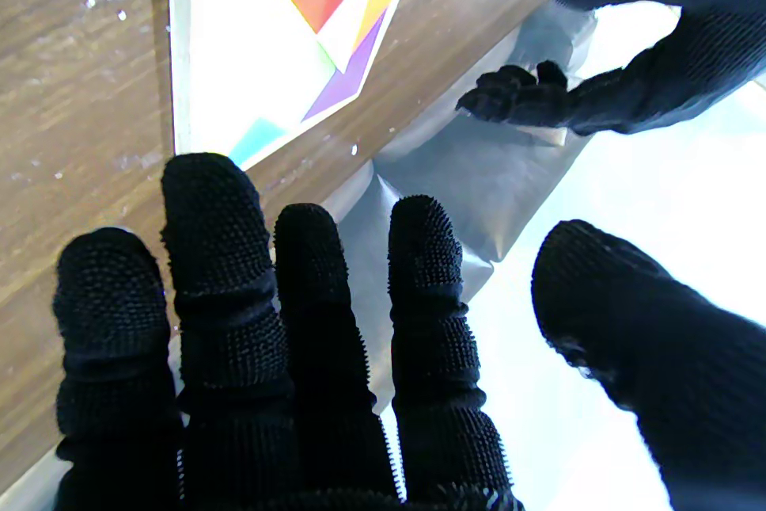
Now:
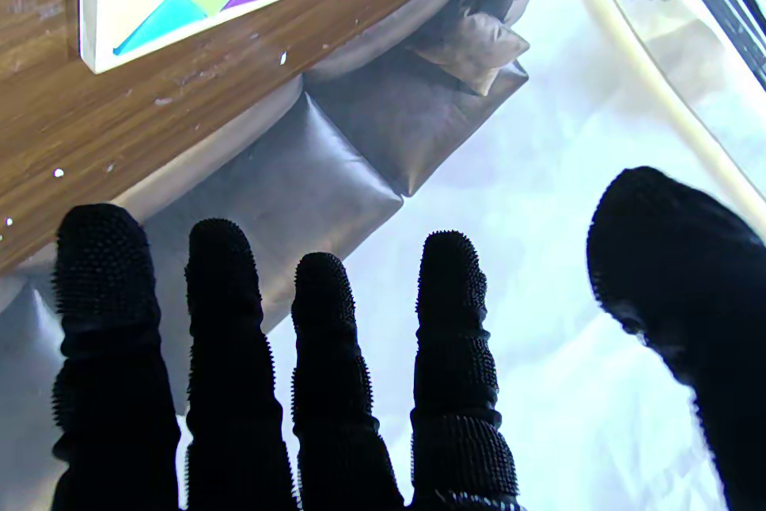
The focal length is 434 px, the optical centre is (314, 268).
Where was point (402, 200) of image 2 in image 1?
[492, 266]
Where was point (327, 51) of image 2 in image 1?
[393, 133]
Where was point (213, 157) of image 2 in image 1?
hidden
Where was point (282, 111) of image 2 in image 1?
[356, 196]
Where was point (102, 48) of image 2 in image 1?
hidden
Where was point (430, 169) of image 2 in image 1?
[517, 229]
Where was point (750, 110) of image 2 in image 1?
out of view
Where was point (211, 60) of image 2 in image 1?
[289, 167]
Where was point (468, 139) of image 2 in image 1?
[555, 191]
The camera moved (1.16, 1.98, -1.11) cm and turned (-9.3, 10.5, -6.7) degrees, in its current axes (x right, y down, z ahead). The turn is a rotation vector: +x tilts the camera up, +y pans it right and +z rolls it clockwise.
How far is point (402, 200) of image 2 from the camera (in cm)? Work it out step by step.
Same point in image 1: (492, 266)
Lens distortion: small
With the camera's turn undone = (492, 266) rotated by (9.3, -10.5, 6.7) degrees = (409, 212)
Shift in y = 212 - 200 = 12 px
Pixels from centre = 212 - 268 = -56 px
Depth = (focal length * move down - pixels from centre * move ahead) / shift = (434 * 1.98 - (-56) * (-1.11)) / 12 = (859.32 - 62.16) / 12 = 797.16 / 12 = 66.4 cm
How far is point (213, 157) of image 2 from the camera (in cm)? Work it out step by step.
Same point in image 1: hidden, so can't triangulate
Depth: about 51.6 cm
